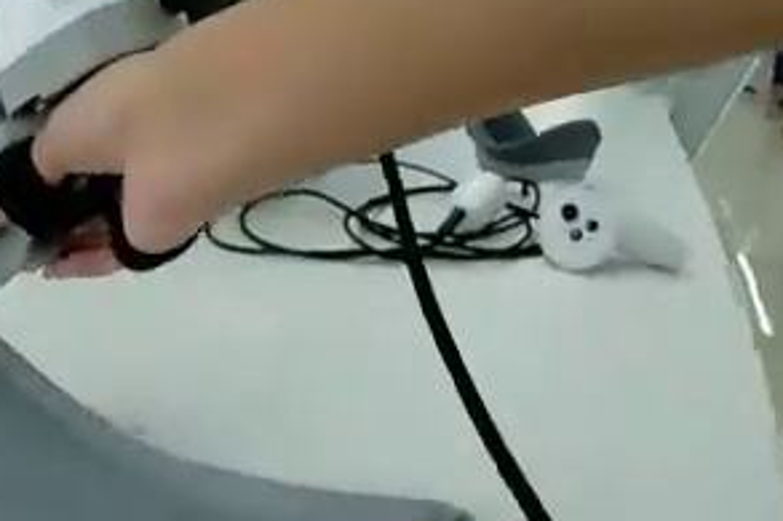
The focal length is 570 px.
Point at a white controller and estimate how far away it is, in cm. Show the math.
Position in the image: (589, 236)
Edge pixels: (538, 228), (664, 228)
Span in pixels = 664 - 538 = 126 px
Physical span: about 11.0 cm
Distance from the camera = focal length * physical span / span in pixels = 570 * 11.0 / 126 = 49.8 cm
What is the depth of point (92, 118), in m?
0.135
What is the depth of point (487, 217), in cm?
49.9
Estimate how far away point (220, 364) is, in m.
0.310
